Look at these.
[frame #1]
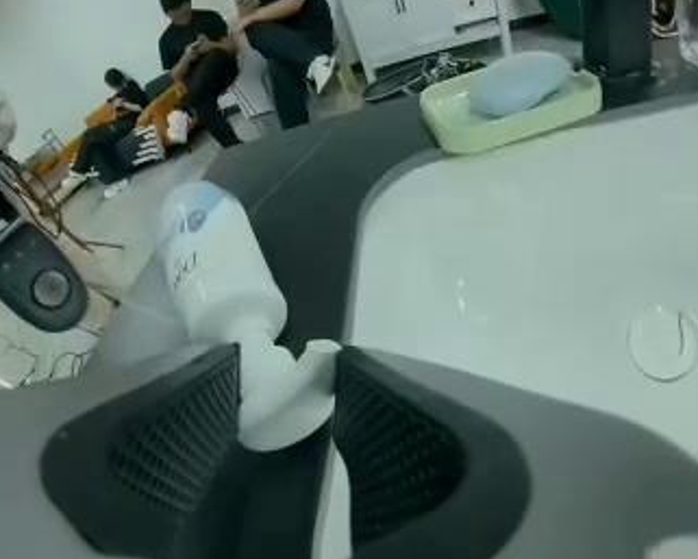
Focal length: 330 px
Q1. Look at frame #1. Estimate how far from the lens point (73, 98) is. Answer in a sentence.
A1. Looking through the camera, point (73, 98) is about 2.35 m away.

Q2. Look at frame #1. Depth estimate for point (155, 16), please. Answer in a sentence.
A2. Point (155, 16) sits 1.79 m from the camera.

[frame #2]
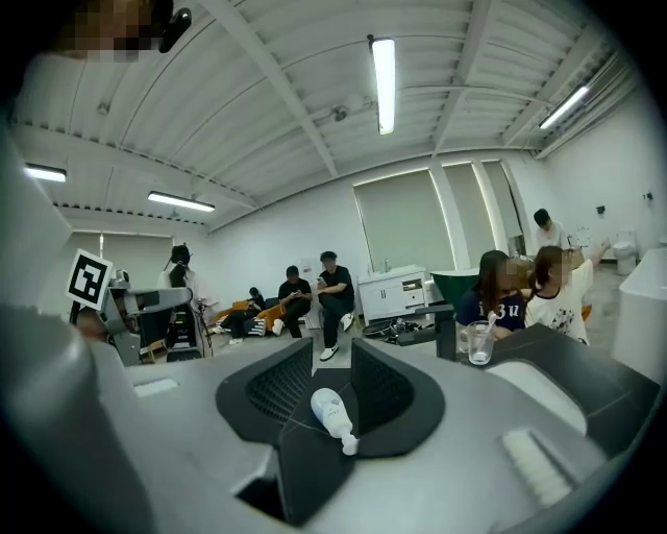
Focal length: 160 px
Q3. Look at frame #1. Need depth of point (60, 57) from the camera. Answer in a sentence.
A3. Point (60, 57) has a depth from the camera of 1.97 m.

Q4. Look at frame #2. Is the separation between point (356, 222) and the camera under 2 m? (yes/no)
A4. no

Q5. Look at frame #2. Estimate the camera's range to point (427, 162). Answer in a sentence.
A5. The estimated depth of point (427, 162) from the camera is 2.31 m.

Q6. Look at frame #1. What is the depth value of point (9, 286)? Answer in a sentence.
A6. The distance from the camera to point (9, 286) comes out to 0.80 m.

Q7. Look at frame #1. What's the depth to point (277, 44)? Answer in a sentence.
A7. Point (277, 44) appears at a camera distance of 1.27 m.

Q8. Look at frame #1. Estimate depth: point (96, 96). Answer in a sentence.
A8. From the lens, point (96, 96) is about 2.36 m away.

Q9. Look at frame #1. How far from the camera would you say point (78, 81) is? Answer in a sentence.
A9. Point (78, 81) lies at roughly 2.20 m from the camera.

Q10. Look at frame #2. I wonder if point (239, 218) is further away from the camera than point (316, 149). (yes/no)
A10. yes

